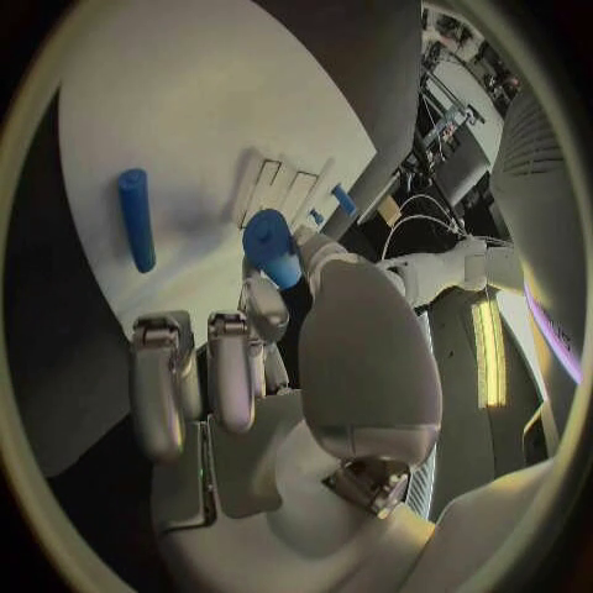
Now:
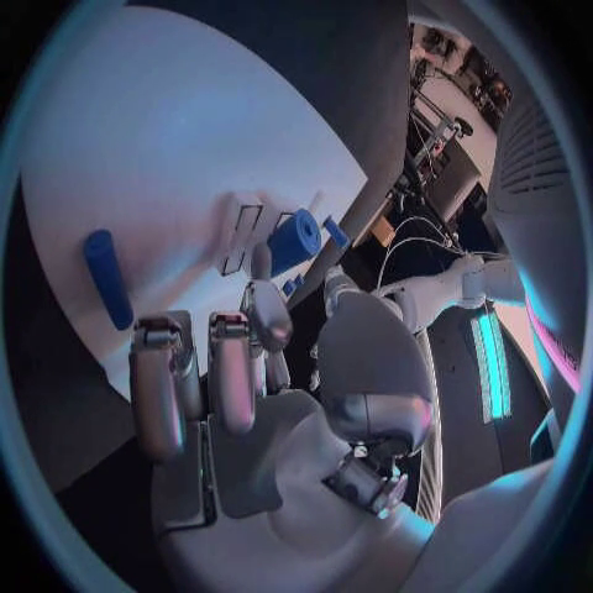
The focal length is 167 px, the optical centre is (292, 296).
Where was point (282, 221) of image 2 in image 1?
[298, 179]
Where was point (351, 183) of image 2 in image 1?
[361, 155]
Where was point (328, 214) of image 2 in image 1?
[337, 182]
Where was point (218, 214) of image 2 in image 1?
[240, 167]
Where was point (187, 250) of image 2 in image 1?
[209, 199]
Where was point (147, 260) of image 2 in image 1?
[172, 205]
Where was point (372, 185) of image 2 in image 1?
[381, 159]
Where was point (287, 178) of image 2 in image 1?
[303, 141]
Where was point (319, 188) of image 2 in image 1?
[331, 154]
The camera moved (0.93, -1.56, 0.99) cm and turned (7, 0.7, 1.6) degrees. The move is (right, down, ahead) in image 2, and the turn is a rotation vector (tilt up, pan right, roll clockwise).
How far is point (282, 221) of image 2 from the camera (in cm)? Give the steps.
Same point in image 1: (298, 179)
Lens distortion: too large to triangulate
Depth ≈ 13.0 cm
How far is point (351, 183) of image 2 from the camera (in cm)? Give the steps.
Same point in image 1: (361, 155)
Lens distortion: too large to triangulate
Depth ≈ 22.6 cm
